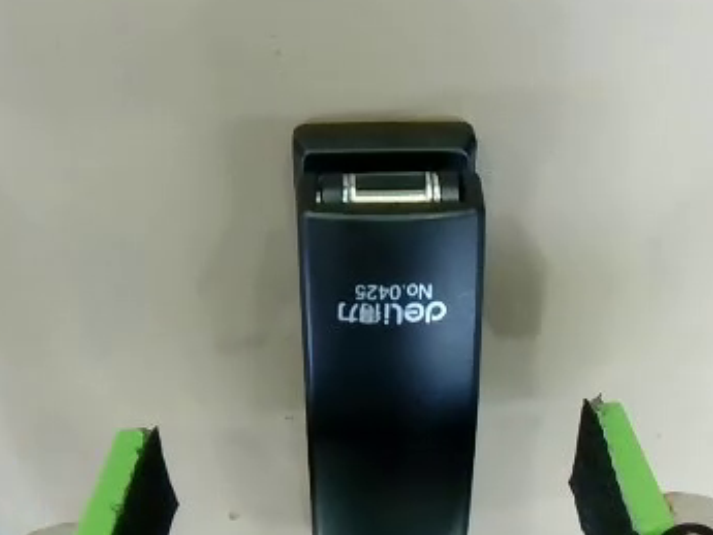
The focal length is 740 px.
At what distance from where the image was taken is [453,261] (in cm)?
11.1

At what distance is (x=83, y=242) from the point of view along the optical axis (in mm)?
146

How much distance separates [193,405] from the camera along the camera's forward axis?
6.72 inches

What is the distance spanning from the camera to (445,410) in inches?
4.70

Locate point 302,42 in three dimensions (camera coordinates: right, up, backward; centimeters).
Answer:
(-0.9, 3.9, -12.6)

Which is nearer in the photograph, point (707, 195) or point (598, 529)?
point (598, 529)

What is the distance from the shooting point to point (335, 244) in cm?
11.0

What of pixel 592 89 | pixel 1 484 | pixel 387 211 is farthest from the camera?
pixel 1 484

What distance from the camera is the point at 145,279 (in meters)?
0.151

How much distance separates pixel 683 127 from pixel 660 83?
0.036ft

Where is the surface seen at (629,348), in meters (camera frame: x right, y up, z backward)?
(0.063, -0.019, -0.164)

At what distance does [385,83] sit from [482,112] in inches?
0.74

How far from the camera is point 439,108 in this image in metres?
0.133

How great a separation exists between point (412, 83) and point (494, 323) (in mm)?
57

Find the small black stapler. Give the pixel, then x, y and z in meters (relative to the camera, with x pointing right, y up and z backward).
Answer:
(393, 405), at (0.006, -0.022, -0.119)

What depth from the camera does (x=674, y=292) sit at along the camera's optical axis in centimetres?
15.6

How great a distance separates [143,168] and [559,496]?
0.449ft

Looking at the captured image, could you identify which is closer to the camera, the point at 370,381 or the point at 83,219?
the point at 370,381
